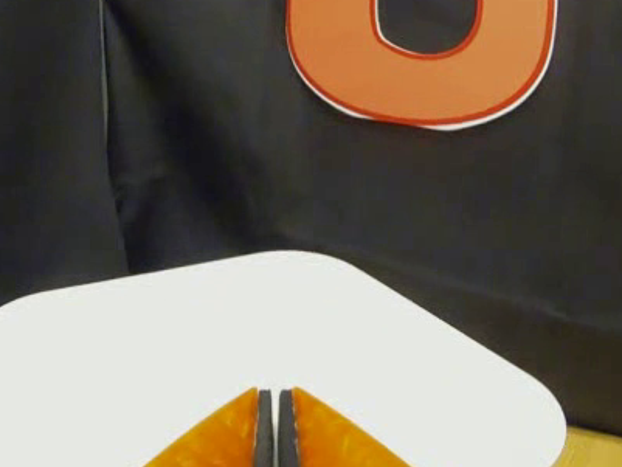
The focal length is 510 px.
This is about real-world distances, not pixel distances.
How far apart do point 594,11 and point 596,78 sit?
0.06 metres

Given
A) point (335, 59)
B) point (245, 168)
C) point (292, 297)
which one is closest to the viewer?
point (292, 297)

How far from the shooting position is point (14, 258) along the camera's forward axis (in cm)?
59.2

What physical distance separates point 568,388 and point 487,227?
0.686 feet

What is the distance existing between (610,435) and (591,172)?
32.9 centimetres

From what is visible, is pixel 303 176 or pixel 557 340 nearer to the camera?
pixel 557 340

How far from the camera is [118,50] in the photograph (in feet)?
1.86

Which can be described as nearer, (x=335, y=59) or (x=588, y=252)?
(x=588, y=252)

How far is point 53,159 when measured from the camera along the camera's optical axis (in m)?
0.58

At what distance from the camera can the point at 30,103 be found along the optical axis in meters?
0.54

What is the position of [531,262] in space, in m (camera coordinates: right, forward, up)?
(0.188, 0.394, -0.031)

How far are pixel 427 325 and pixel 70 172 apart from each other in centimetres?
54.8

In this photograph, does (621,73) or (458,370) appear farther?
(621,73)

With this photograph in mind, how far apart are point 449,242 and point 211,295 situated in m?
0.25

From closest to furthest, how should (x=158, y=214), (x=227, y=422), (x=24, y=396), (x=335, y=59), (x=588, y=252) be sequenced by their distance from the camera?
(x=227, y=422), (x=24, y=396), (x=588, y=252), (x=335, y=59), (x=158, y=214)

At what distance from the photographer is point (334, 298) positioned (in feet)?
0.86

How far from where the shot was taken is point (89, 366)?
204mm

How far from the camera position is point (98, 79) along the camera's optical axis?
0.58 m

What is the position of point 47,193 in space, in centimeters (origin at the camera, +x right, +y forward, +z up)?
(-35.0, 59.1, 5.7)

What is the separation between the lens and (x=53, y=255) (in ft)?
2.04

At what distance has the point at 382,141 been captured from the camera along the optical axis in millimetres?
441

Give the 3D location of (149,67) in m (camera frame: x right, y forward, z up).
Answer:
(-0.198, 0.555, 0.230)

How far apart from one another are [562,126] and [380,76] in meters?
0.17
